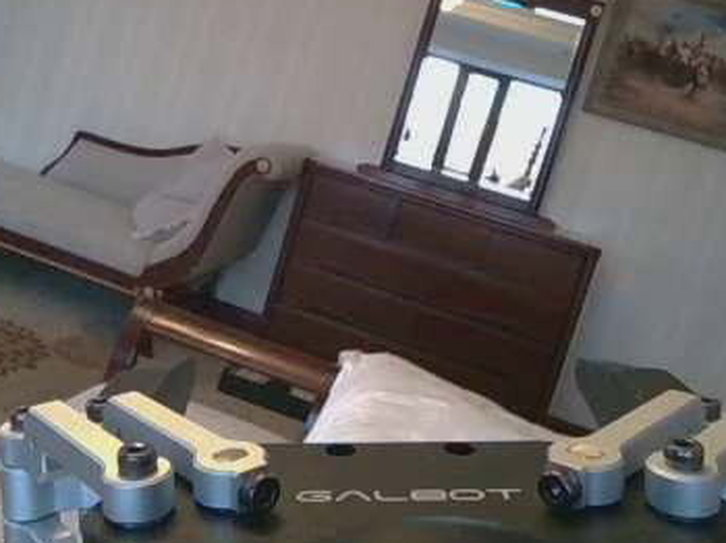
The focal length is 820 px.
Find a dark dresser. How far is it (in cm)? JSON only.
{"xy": [463, 287], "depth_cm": 304.1}
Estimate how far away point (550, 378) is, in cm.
299.9
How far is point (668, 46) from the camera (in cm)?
331.9
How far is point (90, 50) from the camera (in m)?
3.794
